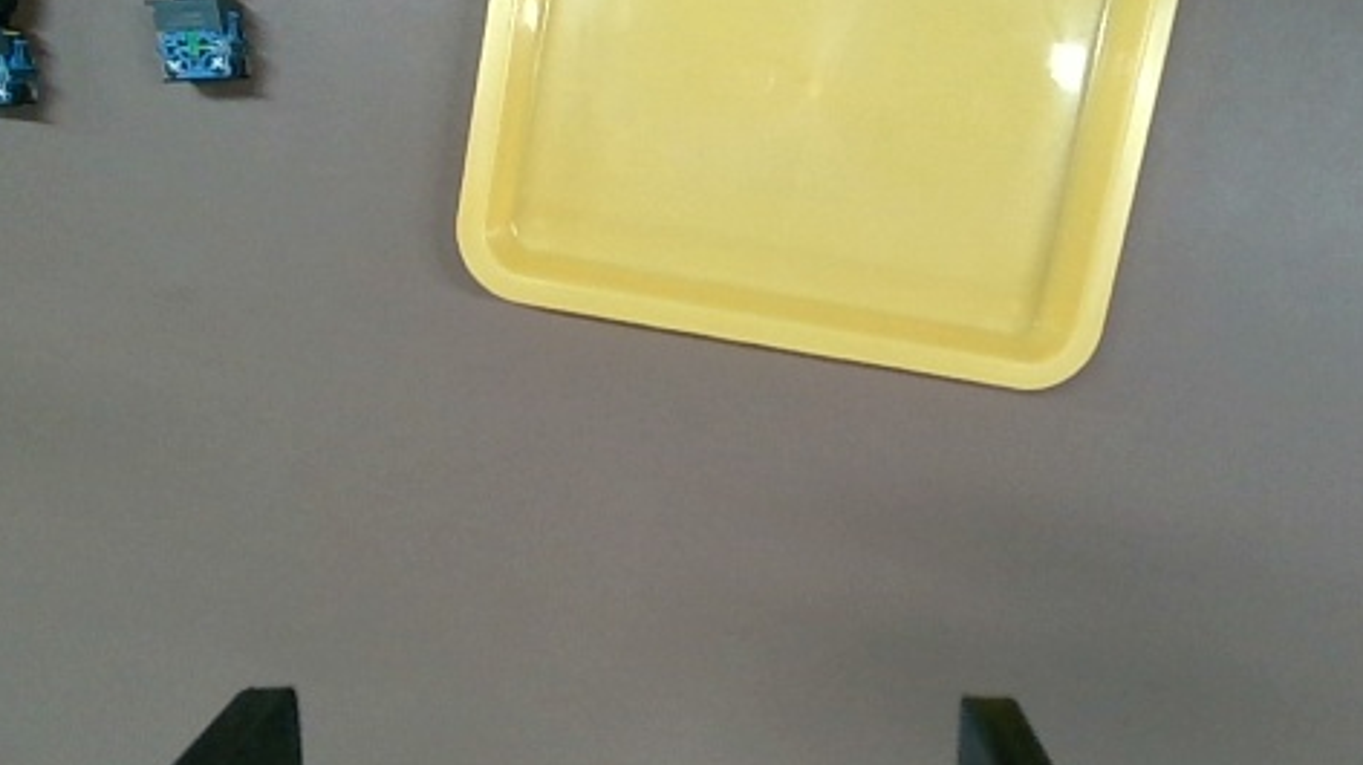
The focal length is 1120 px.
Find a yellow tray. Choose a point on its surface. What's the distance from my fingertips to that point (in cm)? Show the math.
Where the fingertips would meet: pixel (641, 720), depth ≈ 16.4 cm
Yellow tray: pixel (824, 82), depth ≈ 57.7 cm
Forward = object depth − fingertip depth = 57.7 − 16.4 = 41.3 cm
Right of the fingertips ≈ 6.7 cm
Down from the fingertips ≈ -17.9 cm
Distance = √(forward² + right² + down²) = √(41.3² + 6.7² + (-17.9)²) = 45.5 cm
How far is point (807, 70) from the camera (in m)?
0.58
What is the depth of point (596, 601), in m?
0.62
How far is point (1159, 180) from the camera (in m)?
0.59
